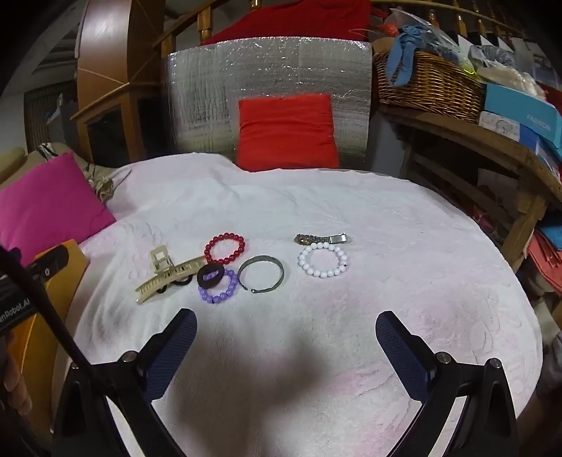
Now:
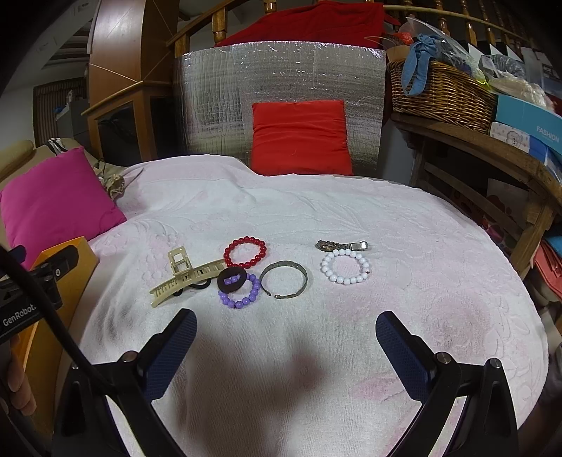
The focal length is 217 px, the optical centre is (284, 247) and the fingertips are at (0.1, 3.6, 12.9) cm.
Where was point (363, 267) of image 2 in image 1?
[341, 260]
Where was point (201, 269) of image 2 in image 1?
[182, 266]
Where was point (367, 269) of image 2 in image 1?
[345, 262]
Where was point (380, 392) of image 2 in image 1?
[354, 387]
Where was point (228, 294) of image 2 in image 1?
[207, 290]
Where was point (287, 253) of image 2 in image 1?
[265, 248]
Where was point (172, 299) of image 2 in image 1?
[156, 296]
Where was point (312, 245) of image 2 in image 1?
[291, 239]
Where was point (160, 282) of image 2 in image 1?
[145, 280]
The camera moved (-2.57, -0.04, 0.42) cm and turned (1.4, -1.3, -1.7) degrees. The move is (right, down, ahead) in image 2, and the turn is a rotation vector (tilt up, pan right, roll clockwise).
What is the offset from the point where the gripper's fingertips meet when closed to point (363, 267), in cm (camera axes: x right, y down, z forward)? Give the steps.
Match in image 1: (341, 260)
Lens distortion: too large to triangulate
Depth by eye ≈ 29.2 cm
Right of the camera ≈ 11.3 cm
Down from the camera ≈ 2.9 cm
From the fingertips = (right, down, depth) − fingertips = (11.3, 2.9, 29.2) − (0.1, 3.6, 12.9) = (11.2, -0.7, 16.3) cm
Is that point where the fingertips would close? no
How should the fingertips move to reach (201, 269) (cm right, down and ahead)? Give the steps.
Match in image 1: (182, 266)
Lens distortion: too large to triangulate
Depth by eye ≈ 29.0 cm
Right of the camera ≈ -11.8 cm
Down from the camera ≈ 3.2 cm
From the fingertips = (right, down, depth) − fingertips = (-11.8, 3.2, 29.0) − (0.1, 3.6, 12.9) = (-11.9, -0.4, 16.1) cm
Is that point where the fingertips would close? no
